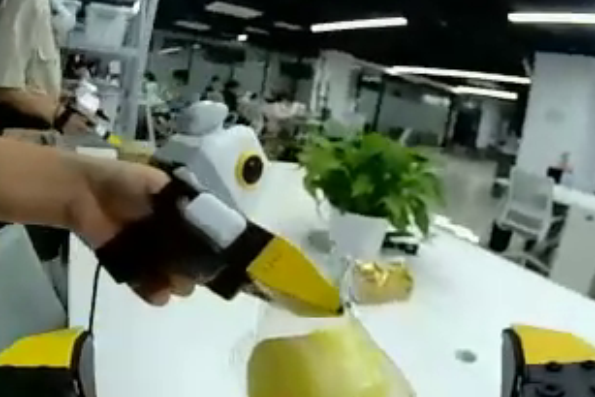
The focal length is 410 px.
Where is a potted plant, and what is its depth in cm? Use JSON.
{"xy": [376, 183], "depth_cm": 90.8}
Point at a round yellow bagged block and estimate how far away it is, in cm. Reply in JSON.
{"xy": [316, 384], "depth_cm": 17.3}
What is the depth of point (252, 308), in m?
0.69
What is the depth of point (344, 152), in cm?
95.3
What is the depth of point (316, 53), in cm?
573.0
